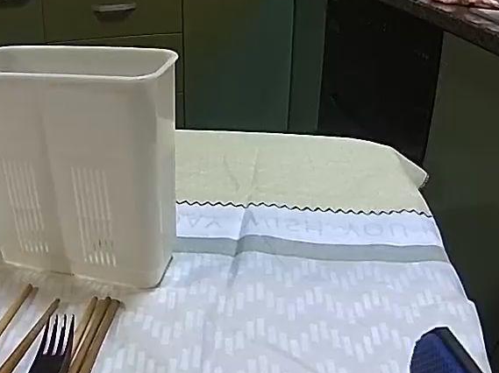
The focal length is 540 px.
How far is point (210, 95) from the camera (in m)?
1.923
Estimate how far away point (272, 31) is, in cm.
182.8
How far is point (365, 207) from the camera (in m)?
0.468
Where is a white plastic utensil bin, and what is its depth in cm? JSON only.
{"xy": [69, 128], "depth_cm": 32.2}
